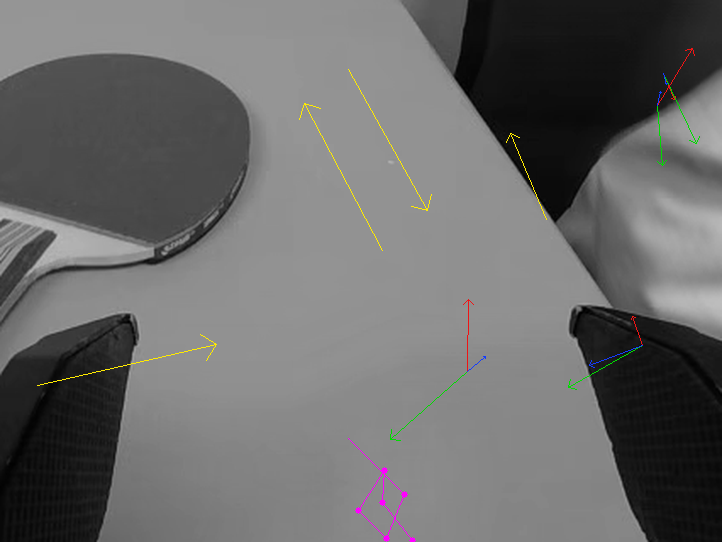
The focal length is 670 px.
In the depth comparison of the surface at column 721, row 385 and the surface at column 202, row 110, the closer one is the surface at column 721, row 385.
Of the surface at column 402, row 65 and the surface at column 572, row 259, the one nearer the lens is the surface at column 572, row 259.
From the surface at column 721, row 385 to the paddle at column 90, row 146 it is 321 millimeters.
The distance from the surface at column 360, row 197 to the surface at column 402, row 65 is 143 millimeters.
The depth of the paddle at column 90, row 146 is 332 millimeters.
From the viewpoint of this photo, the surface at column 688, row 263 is 364 millimeters away.
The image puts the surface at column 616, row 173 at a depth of 399 millimeters.
